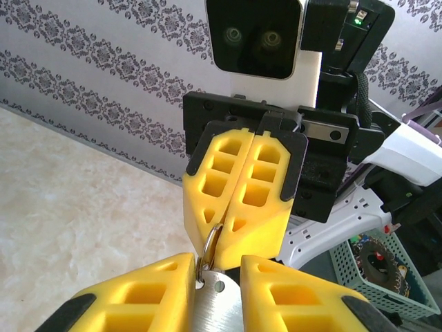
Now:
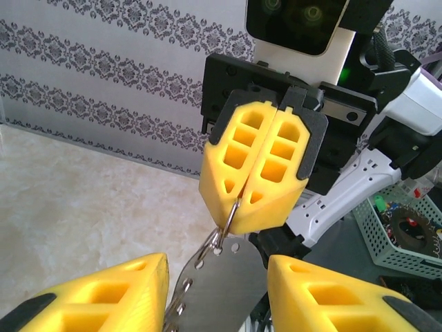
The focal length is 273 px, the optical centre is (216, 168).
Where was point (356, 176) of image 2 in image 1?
[345, 212]
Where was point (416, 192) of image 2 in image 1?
[386, 228]
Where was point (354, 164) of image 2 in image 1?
[346, 200]
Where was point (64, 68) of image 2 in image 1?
[58, 49]
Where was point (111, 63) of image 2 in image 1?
[111, 53]
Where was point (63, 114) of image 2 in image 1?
[47, 97]
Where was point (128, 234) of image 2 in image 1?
[103, 237]
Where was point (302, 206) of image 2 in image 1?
[288, 232]
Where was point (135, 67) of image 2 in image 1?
[135, 62]
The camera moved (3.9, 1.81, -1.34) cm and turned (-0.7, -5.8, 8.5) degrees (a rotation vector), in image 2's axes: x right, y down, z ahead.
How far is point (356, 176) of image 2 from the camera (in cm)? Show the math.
In image 1: (345, 212)
Lens distortion: small
With the camera's turn undone = (345, 212) rotated by (0.7, 5.8, -8.5) degrees = (386, 188)
Shift in x = 386 - 356 = 30 px
Pixels from centre = 386 - 216 = 170 px
Depth = (focal length × move right - pixels from centre × move ahead) / shift = (273 × 3.9 - 170 × (-1.34)) / 30 = (1064.7 - (-227.8)) / 30 = 1292.5 / 30 = 43.1 cm
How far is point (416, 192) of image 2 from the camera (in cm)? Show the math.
In image 1: (386, 228)
Lens distortion: small
With the camera's turn undone = (386, 228) rotated by (0.7, 5.8, -8.5) degrees = (434, 199)
Shift in x = 434 - 416 = 18 px
Pixels from centre = 434 - 216 = 218 px
Depth = (focal length × move right - pixels from centre × move ahead) / shift = (273 × 3.9 - 218 × (-1.34)) / 18 = (1064.7 - (-292.12)) / 18 = 1356.82 / 18 = 75.4 cm
